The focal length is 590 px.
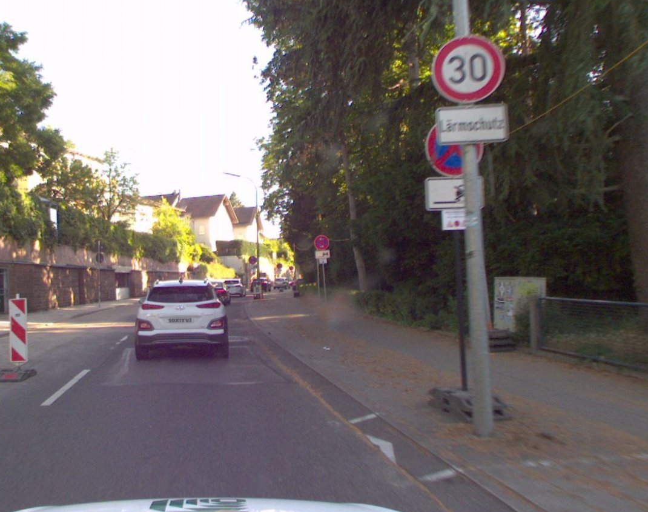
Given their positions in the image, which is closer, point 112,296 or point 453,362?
point 453,362

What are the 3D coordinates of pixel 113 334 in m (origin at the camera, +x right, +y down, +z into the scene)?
(-5.99, 2.19, 15.70)

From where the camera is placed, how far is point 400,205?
14.2 metres

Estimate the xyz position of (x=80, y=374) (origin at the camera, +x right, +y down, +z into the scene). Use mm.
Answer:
(-3989, 1911, 8936)

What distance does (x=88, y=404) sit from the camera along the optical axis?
6.72m

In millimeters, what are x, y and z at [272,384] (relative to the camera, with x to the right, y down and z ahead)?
(-795, 1815, 8398)

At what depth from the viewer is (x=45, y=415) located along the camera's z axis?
603cm

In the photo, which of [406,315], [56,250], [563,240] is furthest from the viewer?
[56,250]

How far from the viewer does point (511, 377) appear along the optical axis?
8242 mm

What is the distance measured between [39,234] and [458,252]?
2230 cm

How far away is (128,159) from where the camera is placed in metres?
46.5

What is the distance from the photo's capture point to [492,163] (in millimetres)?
11107

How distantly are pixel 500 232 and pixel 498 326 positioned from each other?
230 centimetres

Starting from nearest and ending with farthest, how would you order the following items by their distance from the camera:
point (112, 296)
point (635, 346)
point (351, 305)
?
point (635, 346), point (351, 305), point (112, 296)

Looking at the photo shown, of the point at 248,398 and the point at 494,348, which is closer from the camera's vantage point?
the point at 248,398

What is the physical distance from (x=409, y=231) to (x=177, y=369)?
25.8 feet

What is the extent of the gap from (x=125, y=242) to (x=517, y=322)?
4086 centimetres

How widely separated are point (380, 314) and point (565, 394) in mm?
11318

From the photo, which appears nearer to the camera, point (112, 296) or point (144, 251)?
point (112, 296)

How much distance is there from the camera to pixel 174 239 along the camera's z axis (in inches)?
2684

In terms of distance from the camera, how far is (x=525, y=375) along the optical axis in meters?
8.38

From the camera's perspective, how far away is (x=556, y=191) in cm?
1158

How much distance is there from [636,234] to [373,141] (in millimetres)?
6239
